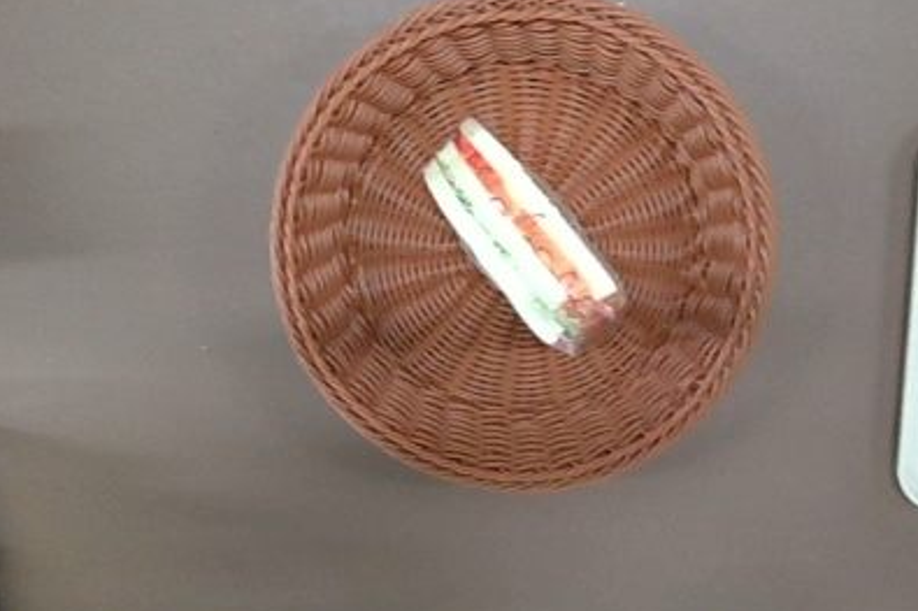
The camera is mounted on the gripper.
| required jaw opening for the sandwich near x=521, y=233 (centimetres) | 5.3 |
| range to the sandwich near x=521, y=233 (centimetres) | 48.5 |
